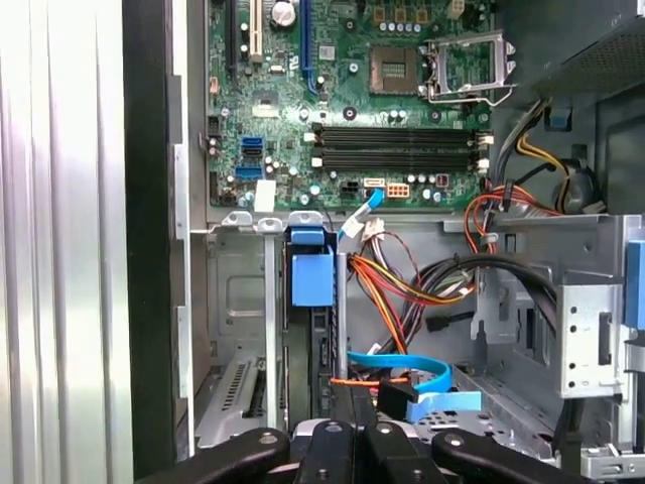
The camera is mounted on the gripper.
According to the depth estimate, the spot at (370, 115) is 34.4 cm from the camera.
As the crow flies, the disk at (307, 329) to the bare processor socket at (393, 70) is 24.7 cm.
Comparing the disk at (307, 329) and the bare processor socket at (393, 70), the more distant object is the bare processor socket.
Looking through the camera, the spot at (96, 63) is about 34.1 cm away.
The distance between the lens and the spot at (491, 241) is 32.0 cm.
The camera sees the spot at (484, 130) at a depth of 34.0 cm.
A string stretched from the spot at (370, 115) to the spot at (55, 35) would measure 27.7 cm.
